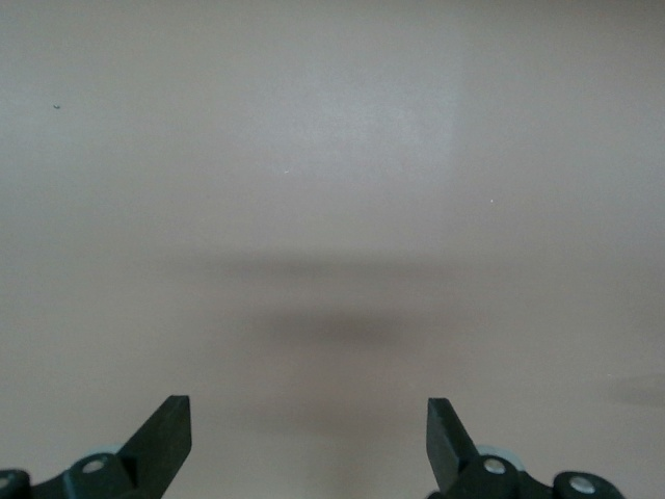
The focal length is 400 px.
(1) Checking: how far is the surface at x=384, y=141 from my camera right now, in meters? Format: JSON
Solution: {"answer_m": 0.521}
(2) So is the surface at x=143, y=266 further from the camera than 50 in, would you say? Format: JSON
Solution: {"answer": false}
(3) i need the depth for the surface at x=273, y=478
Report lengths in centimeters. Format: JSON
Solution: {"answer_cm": 61.1}
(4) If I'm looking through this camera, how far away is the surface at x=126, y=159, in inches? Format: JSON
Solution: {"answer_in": 21.0}
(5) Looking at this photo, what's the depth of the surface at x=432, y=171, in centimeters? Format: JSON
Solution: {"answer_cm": 52.6}
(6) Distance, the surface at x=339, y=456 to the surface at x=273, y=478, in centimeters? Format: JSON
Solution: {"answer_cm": 10.8}
